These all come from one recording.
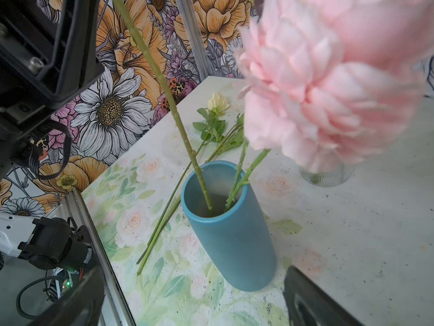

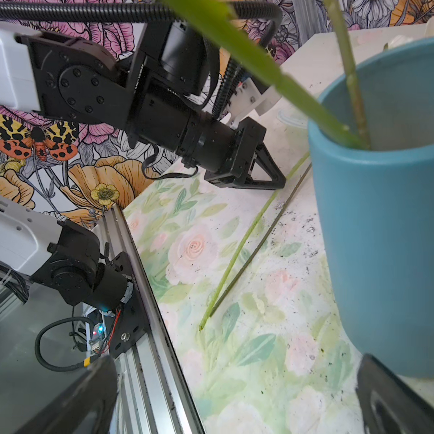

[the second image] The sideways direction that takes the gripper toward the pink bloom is right.
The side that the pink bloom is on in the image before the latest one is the right.
